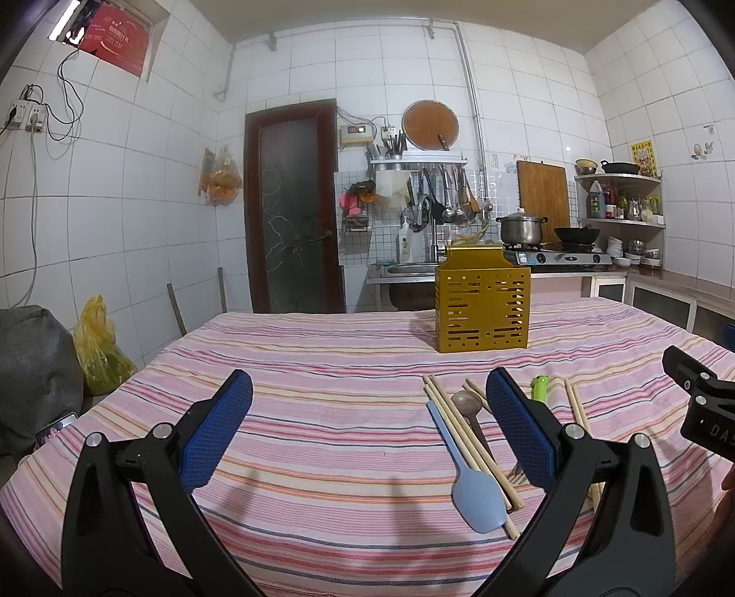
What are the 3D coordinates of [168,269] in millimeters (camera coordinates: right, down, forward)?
(-1067, -124, 1250)

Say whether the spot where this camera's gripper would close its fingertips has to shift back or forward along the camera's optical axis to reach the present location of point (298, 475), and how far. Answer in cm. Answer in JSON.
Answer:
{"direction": "forward", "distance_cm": 5.8}

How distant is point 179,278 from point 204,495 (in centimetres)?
153.6

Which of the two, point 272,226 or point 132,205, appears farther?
point 272,226

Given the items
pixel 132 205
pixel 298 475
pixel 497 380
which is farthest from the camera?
pixel 132 205

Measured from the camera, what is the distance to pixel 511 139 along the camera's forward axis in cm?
154.1

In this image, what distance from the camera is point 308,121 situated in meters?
1.60

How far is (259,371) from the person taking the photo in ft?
1.21

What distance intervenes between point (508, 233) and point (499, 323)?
114.0cm

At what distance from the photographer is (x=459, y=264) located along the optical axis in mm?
472

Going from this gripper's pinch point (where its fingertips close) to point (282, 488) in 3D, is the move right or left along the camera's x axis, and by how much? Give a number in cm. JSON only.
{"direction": "left", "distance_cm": 6.5}

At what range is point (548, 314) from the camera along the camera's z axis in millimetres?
525

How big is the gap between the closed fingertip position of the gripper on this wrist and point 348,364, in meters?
0.27

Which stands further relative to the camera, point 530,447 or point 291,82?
point 291,82

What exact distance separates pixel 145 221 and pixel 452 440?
59.64 inches

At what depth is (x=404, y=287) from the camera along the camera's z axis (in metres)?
1.27

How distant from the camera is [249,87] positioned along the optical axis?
60.11 inches

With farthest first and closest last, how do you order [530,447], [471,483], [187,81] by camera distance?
[187,81], [471,483], [530,447]

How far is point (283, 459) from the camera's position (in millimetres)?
207

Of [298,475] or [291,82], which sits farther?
[291,82]

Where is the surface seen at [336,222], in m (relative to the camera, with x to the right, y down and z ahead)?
(-0.193, -0.438, 1.710)

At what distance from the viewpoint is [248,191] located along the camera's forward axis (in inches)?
66.68

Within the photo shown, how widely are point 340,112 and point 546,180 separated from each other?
1.46 metres

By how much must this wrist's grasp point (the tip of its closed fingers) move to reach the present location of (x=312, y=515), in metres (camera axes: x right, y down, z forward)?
(-0.038, 0.119, 0.018)

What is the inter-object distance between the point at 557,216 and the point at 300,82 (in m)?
2.00

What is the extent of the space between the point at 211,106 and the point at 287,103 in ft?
1.90

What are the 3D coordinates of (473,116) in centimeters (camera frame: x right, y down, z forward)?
(70.8, -117.0, 152.9)
